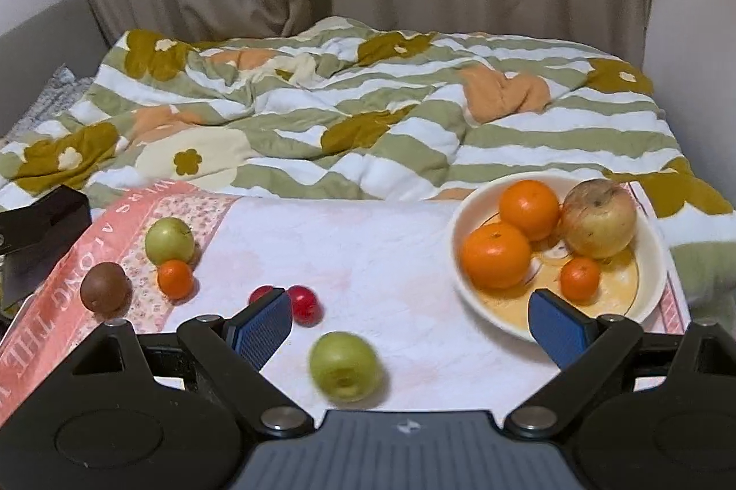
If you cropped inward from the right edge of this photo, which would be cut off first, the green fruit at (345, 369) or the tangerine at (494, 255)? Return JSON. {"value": "the tangerine"}
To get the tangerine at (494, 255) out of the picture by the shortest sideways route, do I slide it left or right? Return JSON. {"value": "right"}
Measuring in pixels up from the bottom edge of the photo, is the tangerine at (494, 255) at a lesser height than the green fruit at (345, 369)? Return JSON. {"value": "no"}
